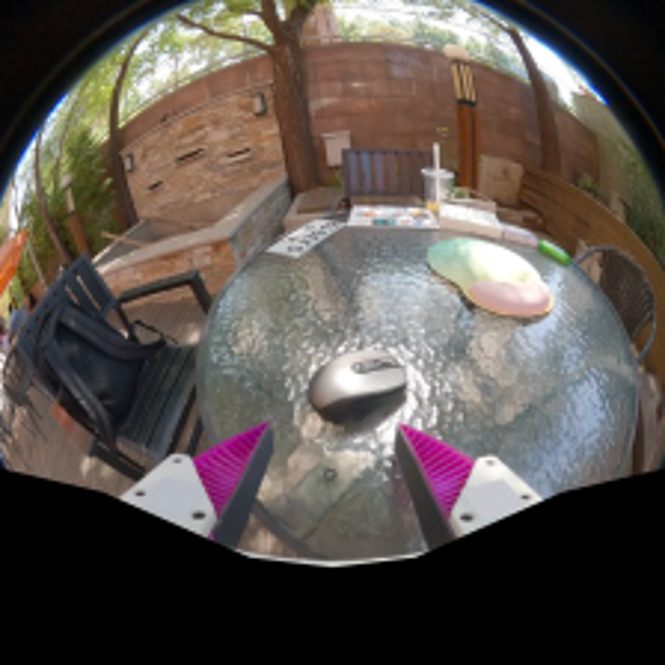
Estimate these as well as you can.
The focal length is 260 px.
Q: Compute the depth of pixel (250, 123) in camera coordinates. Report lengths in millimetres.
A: around 2239 millimetres
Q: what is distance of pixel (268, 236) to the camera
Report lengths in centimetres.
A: around 220.1 centimetres
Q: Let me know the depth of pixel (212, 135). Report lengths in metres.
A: around 2.290 metres
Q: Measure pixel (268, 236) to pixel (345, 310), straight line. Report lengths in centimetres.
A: around 213.1 centimetres
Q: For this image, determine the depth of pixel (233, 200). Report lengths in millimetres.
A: around 2966 millimetres
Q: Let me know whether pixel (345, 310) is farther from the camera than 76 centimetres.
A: no
